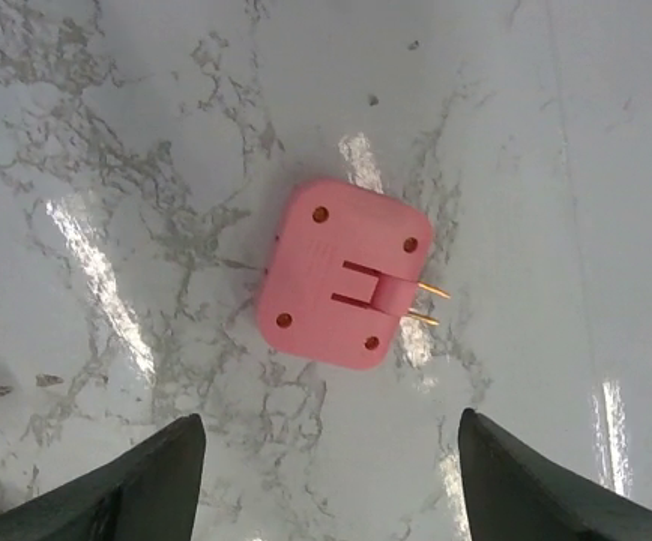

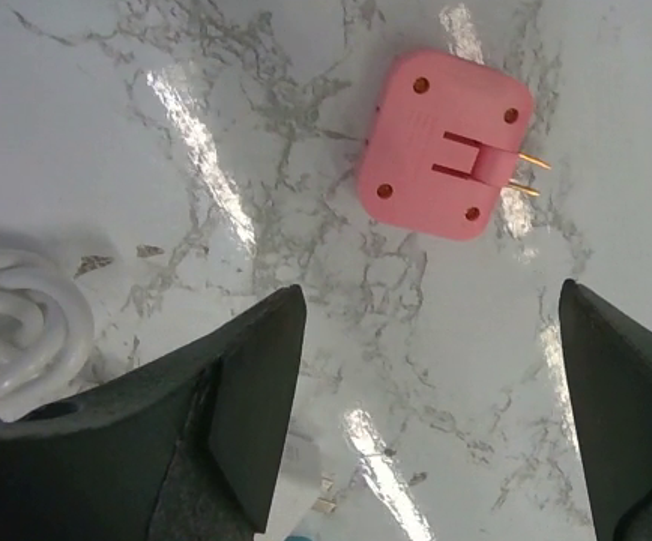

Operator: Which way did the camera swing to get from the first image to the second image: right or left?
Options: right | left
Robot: left
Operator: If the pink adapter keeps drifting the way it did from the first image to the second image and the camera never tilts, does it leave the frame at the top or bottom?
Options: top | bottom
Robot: top
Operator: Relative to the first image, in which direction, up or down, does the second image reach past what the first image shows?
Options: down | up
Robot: down
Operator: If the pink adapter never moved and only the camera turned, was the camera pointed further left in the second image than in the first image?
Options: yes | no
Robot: yes
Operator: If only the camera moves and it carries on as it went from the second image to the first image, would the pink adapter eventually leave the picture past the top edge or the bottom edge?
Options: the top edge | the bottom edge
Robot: the bottom edge
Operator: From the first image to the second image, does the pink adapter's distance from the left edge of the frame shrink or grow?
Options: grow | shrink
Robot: grow
